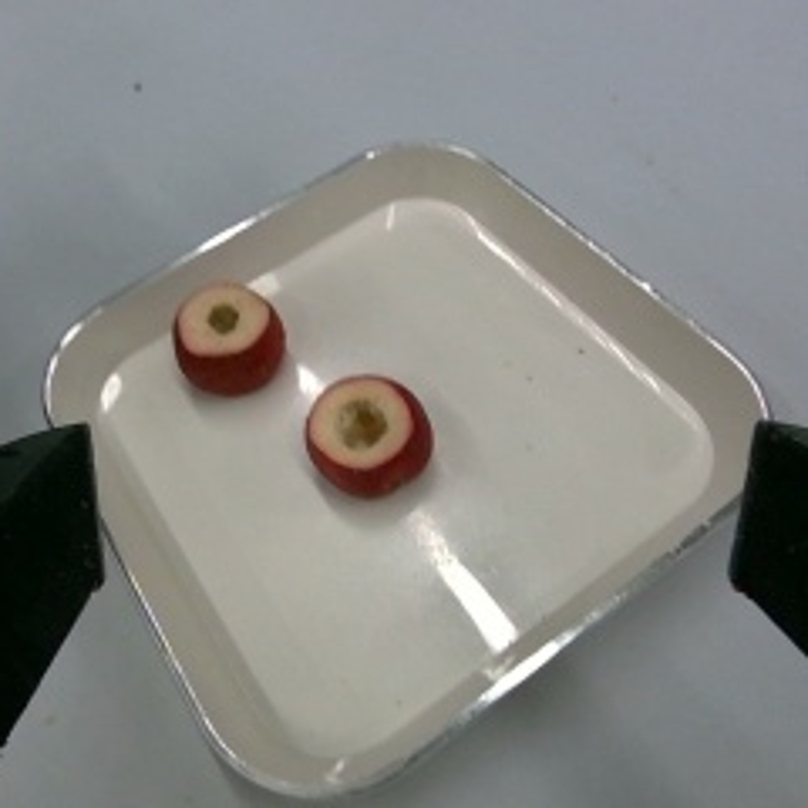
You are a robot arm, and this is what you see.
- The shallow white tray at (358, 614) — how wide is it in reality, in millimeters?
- around 150 mm
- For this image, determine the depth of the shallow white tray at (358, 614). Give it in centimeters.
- around 17.4 cm
